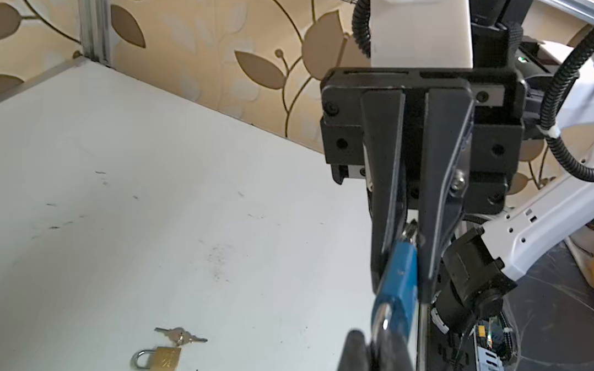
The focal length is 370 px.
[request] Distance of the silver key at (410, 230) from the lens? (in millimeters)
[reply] Approx. 124 millimeters
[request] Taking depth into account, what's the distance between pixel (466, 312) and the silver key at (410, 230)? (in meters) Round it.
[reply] Approx. 0.42 meters
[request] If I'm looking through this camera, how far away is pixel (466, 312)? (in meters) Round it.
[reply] Approx. 0.47 meters
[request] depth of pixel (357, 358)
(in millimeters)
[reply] Approx. 85 millimeters
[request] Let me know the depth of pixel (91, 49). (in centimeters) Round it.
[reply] Approx. 83 centimeters
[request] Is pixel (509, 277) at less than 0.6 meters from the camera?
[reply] Yes
